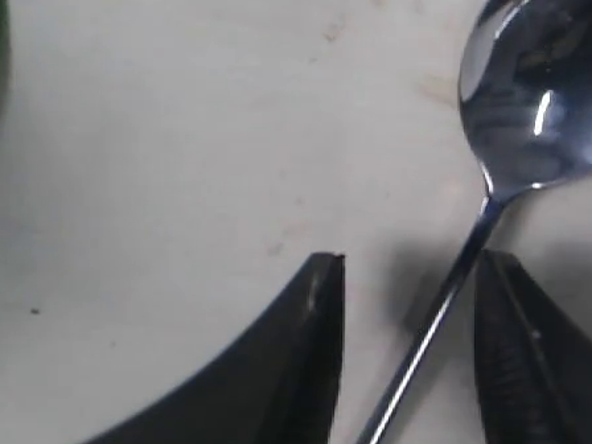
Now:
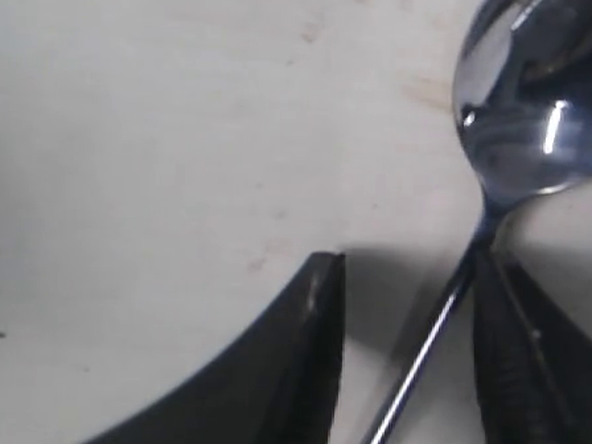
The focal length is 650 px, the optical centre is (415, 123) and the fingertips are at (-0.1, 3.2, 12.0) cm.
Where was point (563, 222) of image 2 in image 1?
[561, 214]
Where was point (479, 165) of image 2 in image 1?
[482, 158]
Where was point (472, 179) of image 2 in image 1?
[476, 170]
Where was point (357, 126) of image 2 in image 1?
[370, 122]
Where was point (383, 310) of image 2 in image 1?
[389, 296]
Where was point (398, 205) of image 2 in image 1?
[406, 197]
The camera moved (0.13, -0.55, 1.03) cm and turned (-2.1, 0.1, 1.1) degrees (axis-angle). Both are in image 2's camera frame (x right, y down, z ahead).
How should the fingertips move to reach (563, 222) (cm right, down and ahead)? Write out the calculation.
Same point in image 1: (561, 214)
Lens distortion: small
With the camera's turn undone = (561, 214) rotated by (2.1, -0.1, -1.1) degrees = (561, 187)
Parallax in y = 187 - 222 = -35 px
Pixels from centre = 187 - 123 = 64 px
Depth = (focal length · move down - pixels from centre · move ahead) / parallax = (650 · (-0.55) - 64 · 1.03) / (-35) = (-357.5 - 65.92) / (-35) = -423.42 / (-35) = 12.1 cm
Right of the camera = (x - centre x) · depth / focal length = (563 - 415) · 12.1 / 650 = 2.8 cm
Down from the camera = (y - centre y) · depth / focal length = (222 - 123) · 12.1 / 650 = 1.8 cm
Offset = (right, down, depth) - fingertips = (2.8, 1.8, 12.1) - (-0.1, 3.2, 12.0) = (2.9, -1.4, 0.1) cm
Would closing now pinch that exact spot? maybe
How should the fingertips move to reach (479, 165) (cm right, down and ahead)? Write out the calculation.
Same point in image 1: (482, 158)
Lens distortion: small
With the camera's turn undone = (482, 158) rotated by (2.1, -0.1, -1.1) degrees = (481, 133)
Parallax in y = 133 - 165 = -32 px
Pixels from centre = 133 - 123 = 10 px
Depth = (focal length · move down - pixels from centre · move ahead) / parallax = (650 · (-0.55) - 10 · 1.03) / (-32) = (-357.5 - 10.3) / (-32) = -367.8 / (-32) = 11.5 cm
Right of the camera = (x - centre x) · depth / focal length = (479 - 415) · 11.5 / 650 = 1.1 cm
Down from the camera = (y - centre y) · depth / focal length = (165 - 123) · 11.5 / 650 = 0.7 cm
Offset = (right, down, depth) - fingertips = (1.1, 0.7, 11.5) - (-0.1, 3.2, 12.0) = (1.2, -2.5, -0.5) cm
Would closing now pinch that exact spot? no
